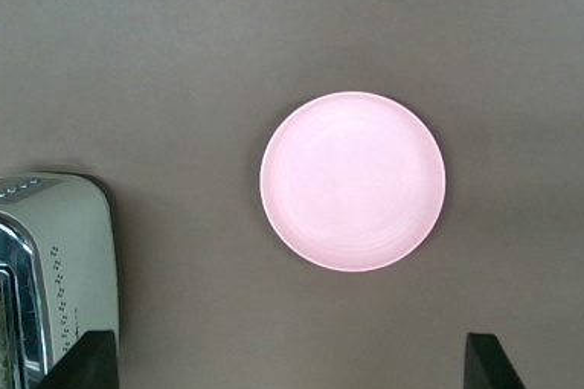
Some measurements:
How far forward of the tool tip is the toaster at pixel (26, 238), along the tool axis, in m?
about 0.33 m

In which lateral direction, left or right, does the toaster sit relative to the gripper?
left

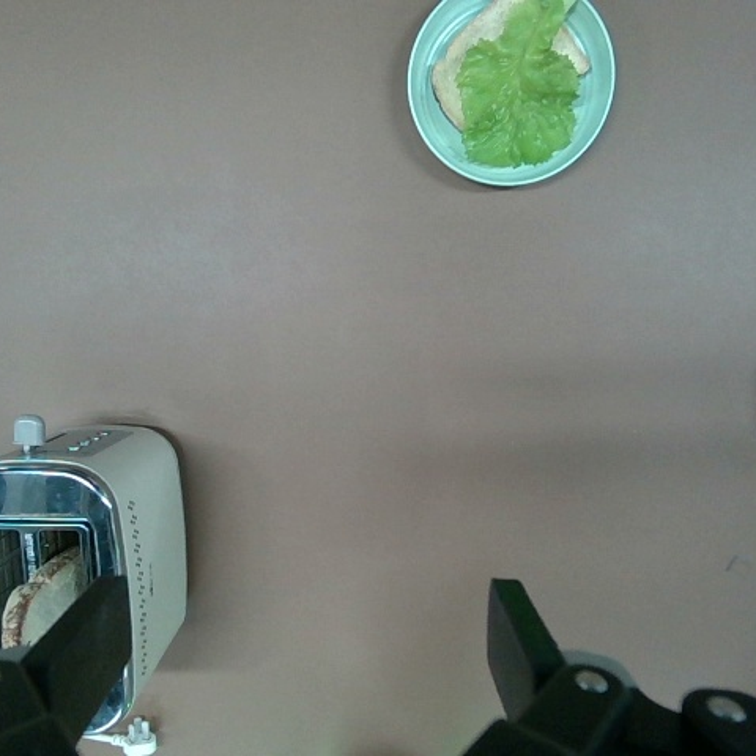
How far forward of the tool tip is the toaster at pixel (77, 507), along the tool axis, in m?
about 0.33 m

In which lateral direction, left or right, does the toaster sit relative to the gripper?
left

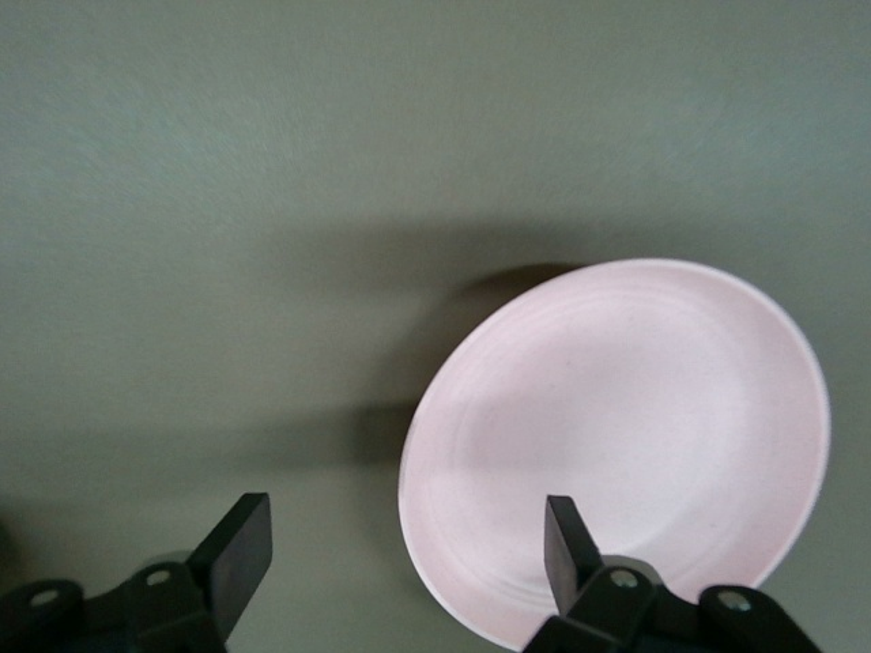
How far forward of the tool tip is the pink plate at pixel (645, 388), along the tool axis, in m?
about 0.09 m

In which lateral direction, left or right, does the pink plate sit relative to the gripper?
right

